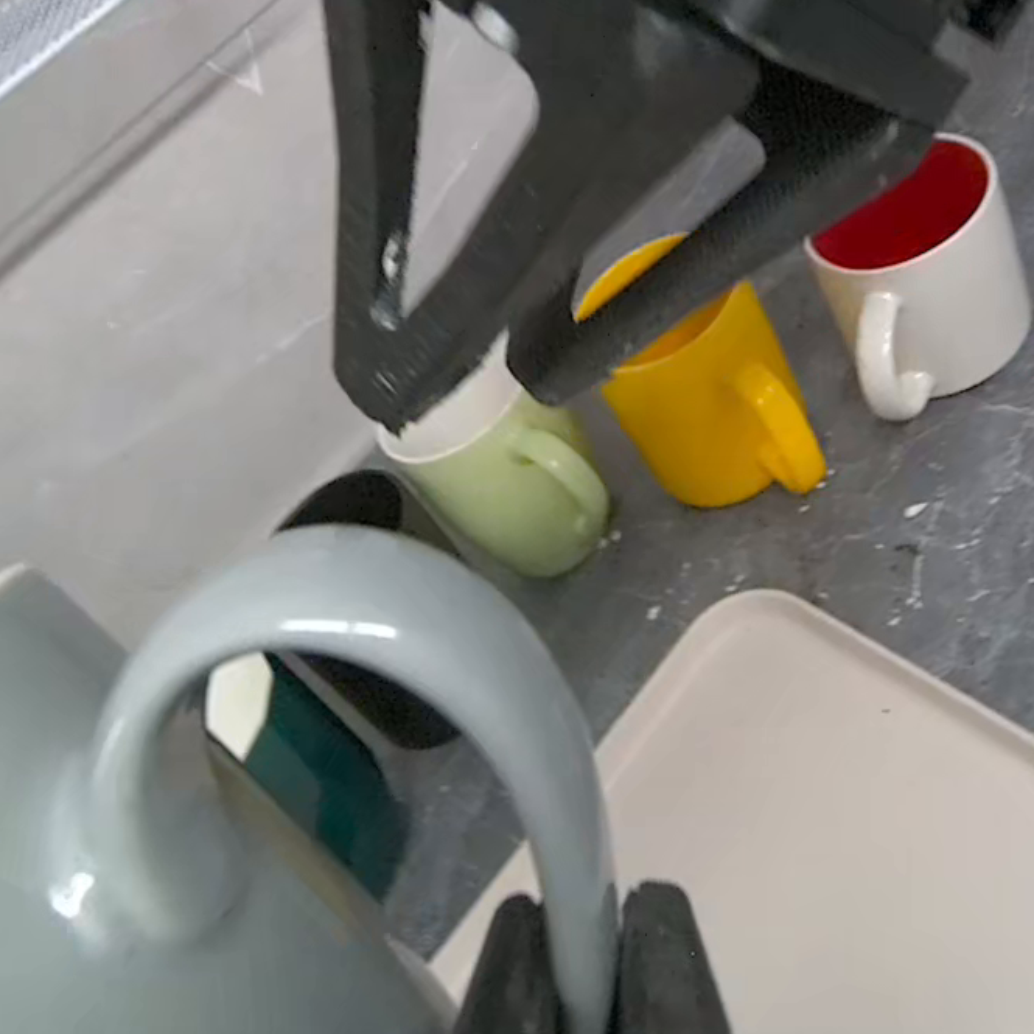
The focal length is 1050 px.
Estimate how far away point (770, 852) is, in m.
0.373
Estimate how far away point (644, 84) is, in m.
0.112
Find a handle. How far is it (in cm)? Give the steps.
Location: (891, 387)
Opposite edges: (863, 299), (909, 418)
Apparent size = √((909 - 863)² + (418 - 299)²) = 128 px
Real size ≈ 5.1 cm
Distance = focal length · real size / apparent size = 1050 · 5.1 / 128 = 41.8 cm
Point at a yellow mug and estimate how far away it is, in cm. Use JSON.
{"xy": [705, 400], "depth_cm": 44.0}
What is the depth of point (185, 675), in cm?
7.4
